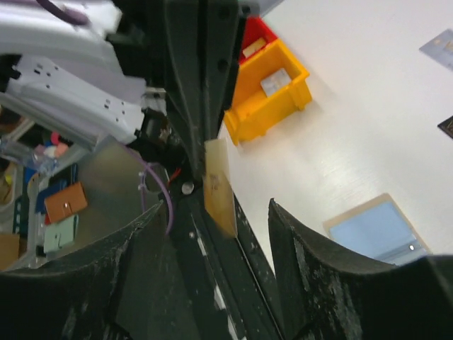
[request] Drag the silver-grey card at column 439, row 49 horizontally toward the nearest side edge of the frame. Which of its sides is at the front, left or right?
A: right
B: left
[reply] A
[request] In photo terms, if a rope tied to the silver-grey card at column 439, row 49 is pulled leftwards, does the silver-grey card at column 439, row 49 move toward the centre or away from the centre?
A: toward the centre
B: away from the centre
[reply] A
